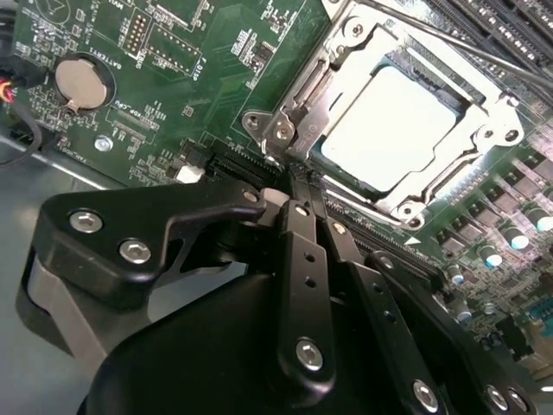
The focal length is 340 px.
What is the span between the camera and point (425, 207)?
165 millimetres

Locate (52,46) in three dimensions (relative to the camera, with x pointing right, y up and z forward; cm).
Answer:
(-8.7, 6.3, 13.3)

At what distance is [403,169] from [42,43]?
0.15 meters

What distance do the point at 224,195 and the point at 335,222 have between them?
1.88 inches

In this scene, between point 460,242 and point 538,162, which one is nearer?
point 538,162

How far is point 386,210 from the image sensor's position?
0.16m

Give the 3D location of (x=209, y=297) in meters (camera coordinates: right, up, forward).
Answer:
(-0.014, -0.020, 0.075)

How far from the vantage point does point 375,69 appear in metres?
0.13

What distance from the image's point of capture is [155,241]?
0.07m

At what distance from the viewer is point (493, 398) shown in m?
0.08

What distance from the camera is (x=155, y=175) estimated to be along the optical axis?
163mm

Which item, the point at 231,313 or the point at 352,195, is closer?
the point at 231,313

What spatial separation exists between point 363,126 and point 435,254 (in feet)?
0.29

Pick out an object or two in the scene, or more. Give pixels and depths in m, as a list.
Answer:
- cpu (393,121): 0.135 m

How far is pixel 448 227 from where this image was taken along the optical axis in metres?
0.17

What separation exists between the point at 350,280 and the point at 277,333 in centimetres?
3.8

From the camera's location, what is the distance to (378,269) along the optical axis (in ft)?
0.37

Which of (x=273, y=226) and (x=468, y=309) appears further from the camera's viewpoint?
(x=468, y=309)
